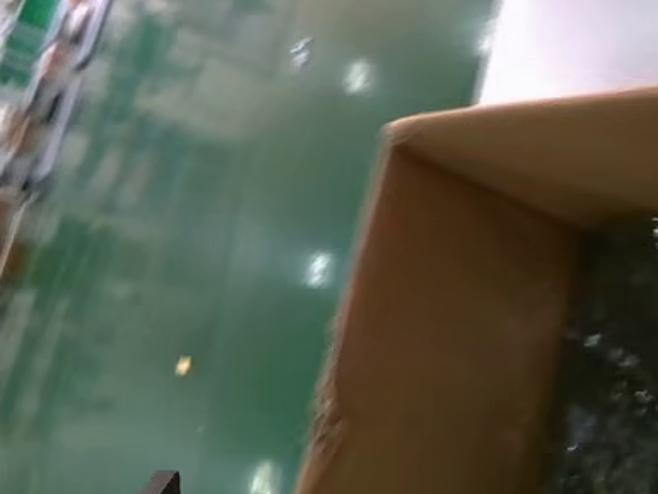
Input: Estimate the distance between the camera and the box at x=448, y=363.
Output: About 27.0 cm.
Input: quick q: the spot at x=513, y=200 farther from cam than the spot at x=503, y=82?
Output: Nope.
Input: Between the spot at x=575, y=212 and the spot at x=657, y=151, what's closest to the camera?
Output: The spot at x=657, y=151.
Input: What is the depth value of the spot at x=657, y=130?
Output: About 17.4 cm.
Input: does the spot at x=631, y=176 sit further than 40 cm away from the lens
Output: Nope.
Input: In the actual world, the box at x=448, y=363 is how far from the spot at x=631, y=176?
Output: About 10.3 cm.
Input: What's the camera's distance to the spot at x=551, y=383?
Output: About 30.5 cm.
